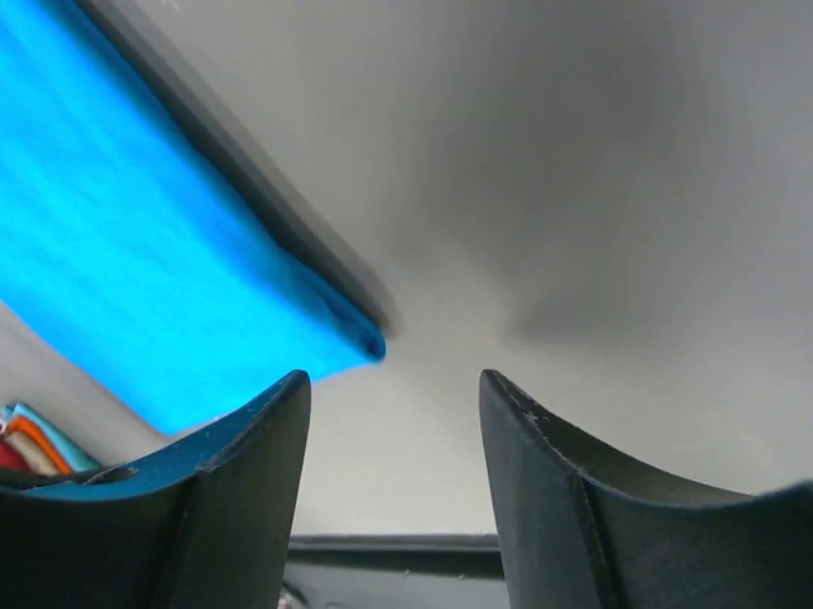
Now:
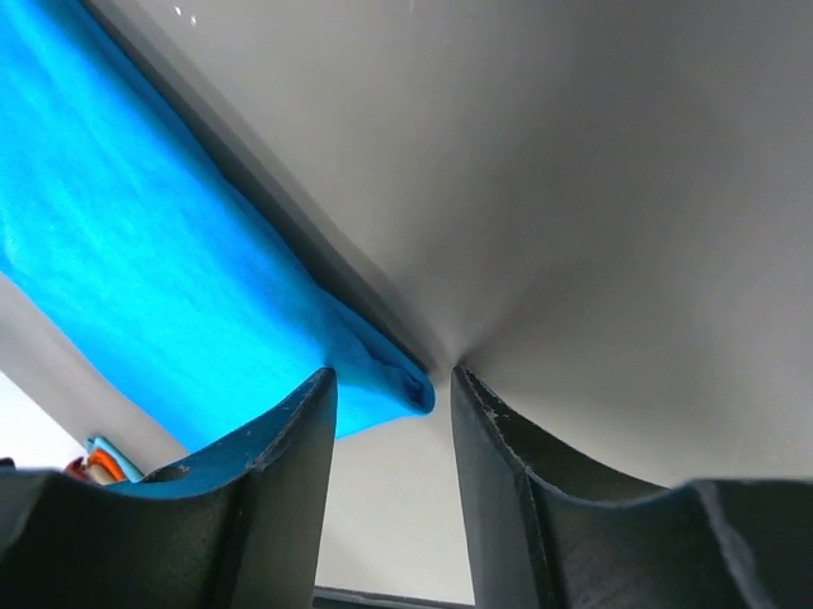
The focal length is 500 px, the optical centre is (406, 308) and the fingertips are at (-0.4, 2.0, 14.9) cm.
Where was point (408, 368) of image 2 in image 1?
[363, 323]
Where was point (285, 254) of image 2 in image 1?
[254, 222]
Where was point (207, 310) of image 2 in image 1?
[174, 271]
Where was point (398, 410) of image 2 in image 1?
[355, 359]
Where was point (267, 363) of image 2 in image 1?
[232, 322]
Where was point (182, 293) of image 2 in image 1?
[149, 255]
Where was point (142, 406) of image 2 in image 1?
[82, 365]
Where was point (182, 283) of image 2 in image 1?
[150, 245]
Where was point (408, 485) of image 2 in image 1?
[363, 426]
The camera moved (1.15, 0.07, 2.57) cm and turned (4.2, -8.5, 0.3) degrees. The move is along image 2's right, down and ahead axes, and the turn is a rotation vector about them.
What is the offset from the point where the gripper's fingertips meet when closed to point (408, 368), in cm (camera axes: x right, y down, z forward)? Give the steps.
In image 1: (363, 323)
Lens distortion: small
With the camera's turn undone = (363, 323) rotated by (-4.2, 8.5, -0.3) degrees = (438, 360)
Parallax in x = 438 - 408 = 30 px
Pixels from centre = 438 - 406 = 32 px
Depth = (focal length * move right - pixels from centre * move ahead) / parallax = (500 * 1.15 - 32 * 2.57) / 30 = (575 - 82.24) / 30 = 492.76 / 30 = 16.4 cm
Right of the camera = (x - centre x) * depth / focal length = (408 - 406) * 16.4 / 500 = 0.1 cm
Down from the camera = (y - centre y) * depth / focal length = (368 - 308) * 16.4 / 500 = 2.0 cm
From the fingertips = (right, down, depth) - fingertips = (0.1, 2.0, 16.4) - (-0.4, 2.0, 14.9) = (0.5, 0.0, 1.5) cm
Between the fingers? maybe
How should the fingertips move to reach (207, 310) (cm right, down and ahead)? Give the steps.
In image 1: (174, 271)
Lens distortion: small
With the camera's turn undone = (174, 271) rotated by (-4.2, 8.5, -0.3) degrees = (259, 310)
Parallax in x = 259 - 207 = 52 px
Pixels from centre = 259 - 406 = -147 px
Depth = (focal length * move right - pixels from centre * move ahead) / parallax = (500 * 1.15 - (-147) * 2.57) / 52 = (575 - (-377.79)) / 52 = 952.79 / 52 = 18.3 cm
Right of the camera = (x - centre x) * depth / focal length = (207 - 406) * 18.3 / 500 = -7.3 cm
Down from the camera = (y - centre y) * depth / focal length = (310 - 308) * 18.3 / 500 = 0.1 cm
From the fingertips = (right, down, depth) - fingertips = (-7.3, 0.1, 18.3) - (-0.4, 2.0, 14.9) = (-6.9, -1.9, 3.4) cm
Between the fingers? no
